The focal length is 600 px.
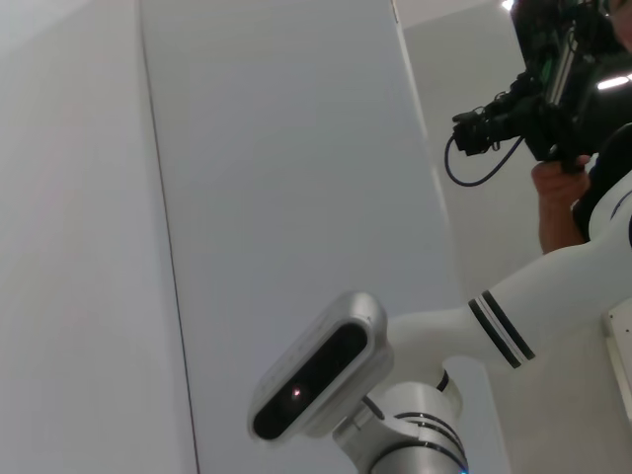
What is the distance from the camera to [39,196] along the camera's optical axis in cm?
64.4

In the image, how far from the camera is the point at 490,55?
1.837 meters

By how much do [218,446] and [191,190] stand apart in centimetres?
37.7

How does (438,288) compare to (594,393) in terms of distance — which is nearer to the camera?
(438,288)

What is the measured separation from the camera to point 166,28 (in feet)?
3.339

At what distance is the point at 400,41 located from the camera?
2.826 ft

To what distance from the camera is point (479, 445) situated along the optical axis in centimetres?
70.6

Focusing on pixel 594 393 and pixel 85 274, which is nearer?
pixel 85 274

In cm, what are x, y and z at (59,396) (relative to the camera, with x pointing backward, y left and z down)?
(-57.7, 23.7, 14.9)

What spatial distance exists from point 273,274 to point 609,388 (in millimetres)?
1251

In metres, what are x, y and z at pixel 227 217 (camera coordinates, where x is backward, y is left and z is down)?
(-0.883, 0.120, -0.032)

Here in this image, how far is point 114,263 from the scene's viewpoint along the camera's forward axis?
2.452 ft

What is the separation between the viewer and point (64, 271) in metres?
0.645

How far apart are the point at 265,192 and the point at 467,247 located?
1.010 metres

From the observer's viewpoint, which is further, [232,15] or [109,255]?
[232,15]

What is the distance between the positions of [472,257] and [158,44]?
1.074 m

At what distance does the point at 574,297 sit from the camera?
449mm

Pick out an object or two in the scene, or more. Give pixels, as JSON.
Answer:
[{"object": "person", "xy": [560, 207]}]
